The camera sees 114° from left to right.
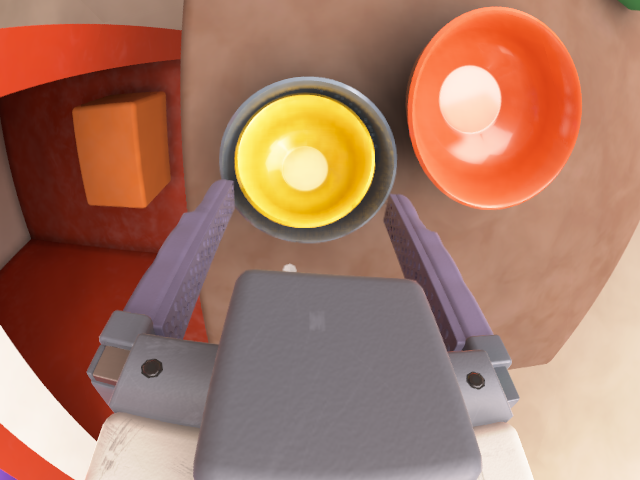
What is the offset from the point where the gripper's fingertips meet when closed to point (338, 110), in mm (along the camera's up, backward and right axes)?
(52, -2, 15)

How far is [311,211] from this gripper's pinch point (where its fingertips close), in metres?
0.022

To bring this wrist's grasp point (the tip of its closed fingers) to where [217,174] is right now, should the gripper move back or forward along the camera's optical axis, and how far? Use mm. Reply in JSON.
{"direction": "forward", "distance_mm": 54}

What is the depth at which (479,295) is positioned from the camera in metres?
0.294

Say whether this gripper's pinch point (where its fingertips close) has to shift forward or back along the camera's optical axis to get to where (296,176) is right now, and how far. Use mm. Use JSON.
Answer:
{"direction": "forward", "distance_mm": 31}

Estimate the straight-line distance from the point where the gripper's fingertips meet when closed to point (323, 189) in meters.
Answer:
0.032

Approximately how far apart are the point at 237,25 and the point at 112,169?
1.685ft

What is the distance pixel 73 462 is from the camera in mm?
242

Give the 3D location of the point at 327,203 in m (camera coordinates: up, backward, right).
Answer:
(0.022, -0.192, 0.004)

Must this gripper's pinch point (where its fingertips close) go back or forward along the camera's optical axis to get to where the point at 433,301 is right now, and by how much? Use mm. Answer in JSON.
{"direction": "back", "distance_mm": 65}

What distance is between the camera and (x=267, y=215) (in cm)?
16.6

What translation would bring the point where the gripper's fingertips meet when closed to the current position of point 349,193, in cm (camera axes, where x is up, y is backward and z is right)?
(0.6, -1.3, 2.2)

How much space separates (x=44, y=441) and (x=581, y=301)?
2.155 feet

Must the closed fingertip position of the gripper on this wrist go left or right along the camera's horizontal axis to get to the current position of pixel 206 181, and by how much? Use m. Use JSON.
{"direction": "left", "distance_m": 0.079}

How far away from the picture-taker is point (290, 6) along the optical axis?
0.161 metres

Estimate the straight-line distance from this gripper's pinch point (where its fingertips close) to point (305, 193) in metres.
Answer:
0.032

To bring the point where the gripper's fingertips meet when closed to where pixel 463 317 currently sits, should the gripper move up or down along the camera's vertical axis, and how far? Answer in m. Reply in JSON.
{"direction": "down", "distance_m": 0.044}

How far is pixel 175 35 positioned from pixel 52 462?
0.683 m

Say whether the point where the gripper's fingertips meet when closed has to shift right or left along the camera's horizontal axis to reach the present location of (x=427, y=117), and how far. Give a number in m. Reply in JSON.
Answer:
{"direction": "right", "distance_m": 0.074}

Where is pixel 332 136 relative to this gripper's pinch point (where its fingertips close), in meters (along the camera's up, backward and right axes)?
(0.043, -0.025, 0.013)
